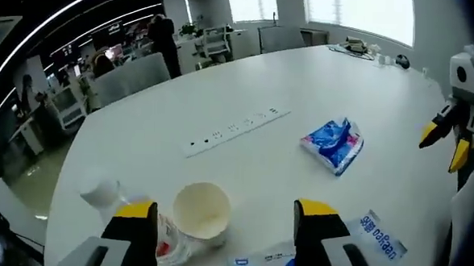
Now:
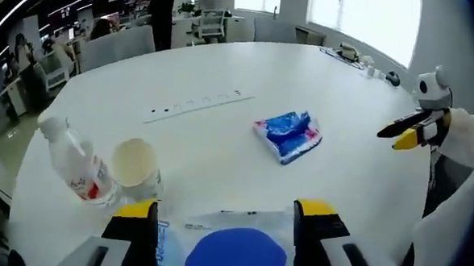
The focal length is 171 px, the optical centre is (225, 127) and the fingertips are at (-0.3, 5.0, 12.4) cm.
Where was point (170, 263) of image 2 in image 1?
out of view
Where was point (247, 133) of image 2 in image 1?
[295, 151]
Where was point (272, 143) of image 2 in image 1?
[324, 157]
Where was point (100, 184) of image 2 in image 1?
[169, 241]
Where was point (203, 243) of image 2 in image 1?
out of view
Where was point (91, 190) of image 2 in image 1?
[161, 249]
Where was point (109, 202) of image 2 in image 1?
[184, 257]
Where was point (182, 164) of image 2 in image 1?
[243, 196]
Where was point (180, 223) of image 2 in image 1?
[259, 257]
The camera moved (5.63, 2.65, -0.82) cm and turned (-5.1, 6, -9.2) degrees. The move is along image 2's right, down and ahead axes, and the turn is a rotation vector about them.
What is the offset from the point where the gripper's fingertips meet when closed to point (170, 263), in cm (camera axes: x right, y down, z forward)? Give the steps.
In image 1: out of view, so can't triangulate
Depth ≈ 13.6 cm
Right of the camera ≈ -6.1 cm
Down from the camera ≈ 14.9 cm
Offset = (right, down, depth) - fingertips = (-6.1, 14.9, 13.6) - (-0.3, 5.0, 12.4) = (-5.8, 9.9, 1.2) cm
Between the fingers? no
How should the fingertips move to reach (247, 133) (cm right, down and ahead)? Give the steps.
In image 1: (295, 151)
Lens distortion: too large to triangulate
Depth ≈ 34.3 cm
Right of the camera = (x - centre x) · depth / focal length = (247 - 225) · 34.3 / 171 = 4.4 cm
Down from the camera = (y - centre y) · depth / focal length = (133 - 127) · 34.3 / 171 = 1.2 cm
Offset = (right, down, depth) - fingertips = (4.4, 1.2, 34.3) - (-0.3, 5.0, 12.4) = (4.7, -3.8, 21.9) cm
Between the fingers? no
